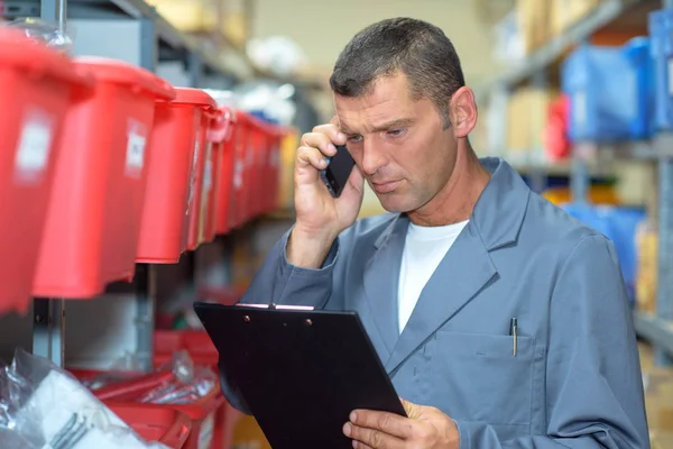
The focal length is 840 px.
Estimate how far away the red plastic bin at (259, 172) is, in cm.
288.7
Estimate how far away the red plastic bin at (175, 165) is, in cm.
135.9
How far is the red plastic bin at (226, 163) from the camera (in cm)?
210.7
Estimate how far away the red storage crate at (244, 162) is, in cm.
248.8
